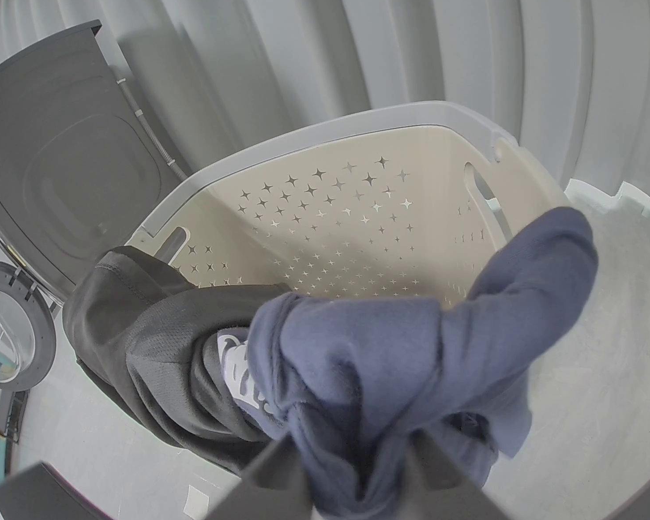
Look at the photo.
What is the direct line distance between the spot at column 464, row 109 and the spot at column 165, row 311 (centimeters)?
26.0 centimeters
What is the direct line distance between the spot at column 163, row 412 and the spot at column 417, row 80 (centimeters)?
63.2 centimeters
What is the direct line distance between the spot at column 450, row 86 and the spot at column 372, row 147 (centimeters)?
38.5 centimeters
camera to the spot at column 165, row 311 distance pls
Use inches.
5.1 inches
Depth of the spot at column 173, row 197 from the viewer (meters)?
0.301 meters
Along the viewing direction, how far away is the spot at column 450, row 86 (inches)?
15.9 inches
